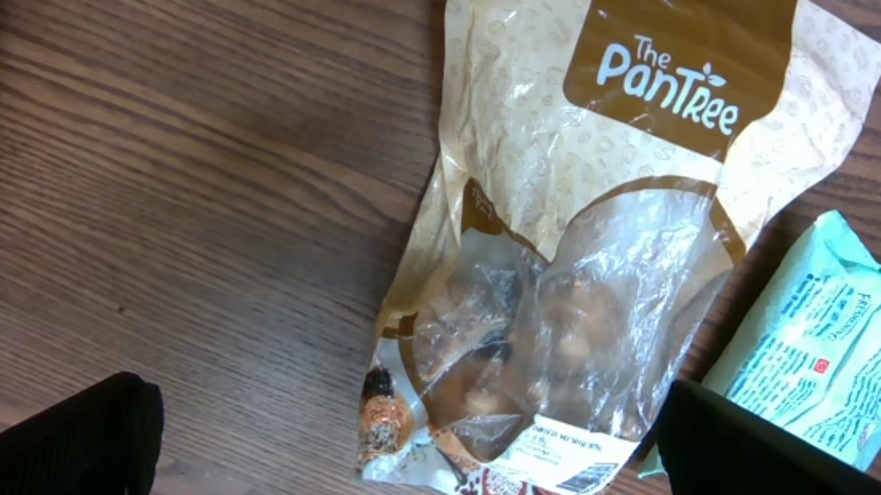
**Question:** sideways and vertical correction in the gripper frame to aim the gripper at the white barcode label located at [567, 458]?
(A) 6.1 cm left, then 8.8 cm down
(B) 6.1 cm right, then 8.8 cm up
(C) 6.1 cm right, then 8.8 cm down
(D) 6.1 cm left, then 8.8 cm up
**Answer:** C

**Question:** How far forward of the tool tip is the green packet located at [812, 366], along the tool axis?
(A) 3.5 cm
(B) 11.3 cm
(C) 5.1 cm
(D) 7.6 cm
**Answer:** D

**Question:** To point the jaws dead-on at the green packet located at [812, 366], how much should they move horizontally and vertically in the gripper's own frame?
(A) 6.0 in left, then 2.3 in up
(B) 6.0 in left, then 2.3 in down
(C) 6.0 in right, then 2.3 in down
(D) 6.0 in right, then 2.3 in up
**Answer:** C

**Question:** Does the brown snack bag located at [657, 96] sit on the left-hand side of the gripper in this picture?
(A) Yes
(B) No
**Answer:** B

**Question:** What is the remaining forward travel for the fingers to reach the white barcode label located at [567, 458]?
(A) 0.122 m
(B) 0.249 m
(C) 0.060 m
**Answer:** C

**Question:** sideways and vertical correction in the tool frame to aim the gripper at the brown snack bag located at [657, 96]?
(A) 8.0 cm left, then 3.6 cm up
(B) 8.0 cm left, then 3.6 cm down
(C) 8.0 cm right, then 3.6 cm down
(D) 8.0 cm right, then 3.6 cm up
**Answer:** D

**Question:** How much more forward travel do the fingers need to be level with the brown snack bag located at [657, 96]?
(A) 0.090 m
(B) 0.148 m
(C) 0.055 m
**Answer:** A

